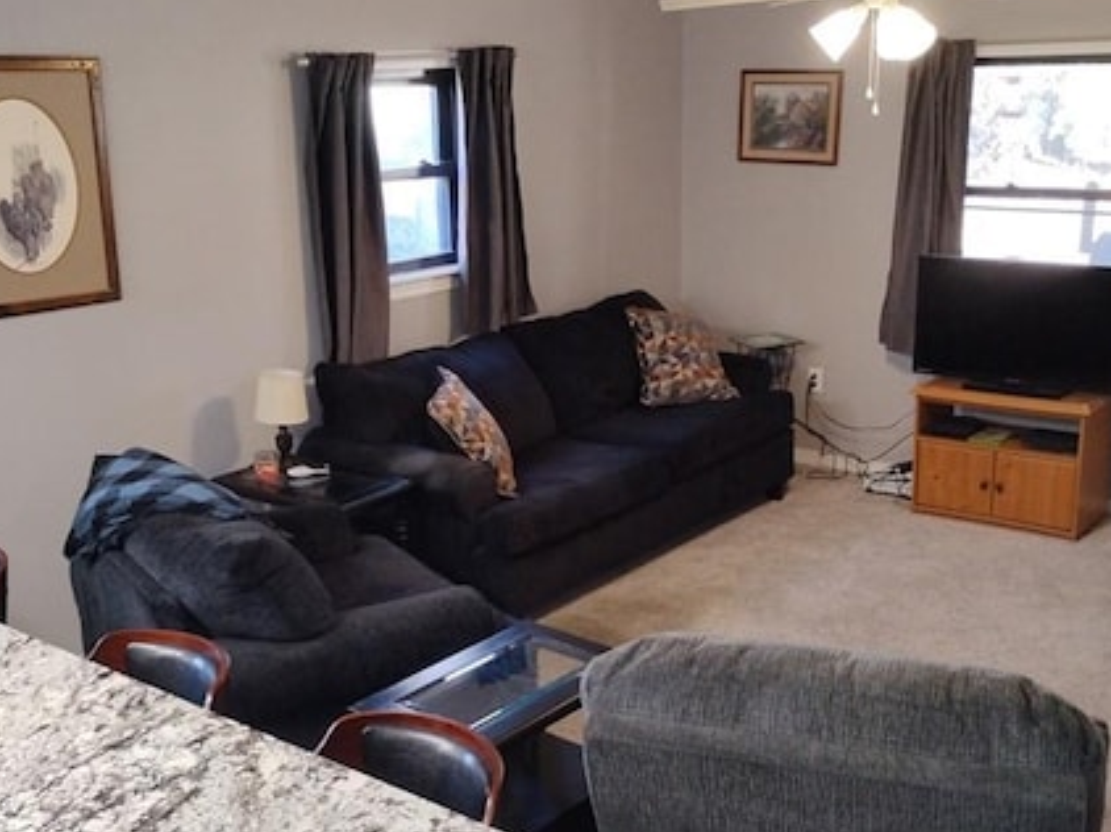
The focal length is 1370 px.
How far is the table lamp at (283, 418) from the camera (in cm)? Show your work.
Opposite edges: (281, 367), (281, 474)
Physical size ≈ 38.3 cm
Size in pixels = 474 − 367 = 107 px
Depth = focal length × physical size ÷ size in pixels = 1370 × 38.3 ÷ 107 = 490.4 cm
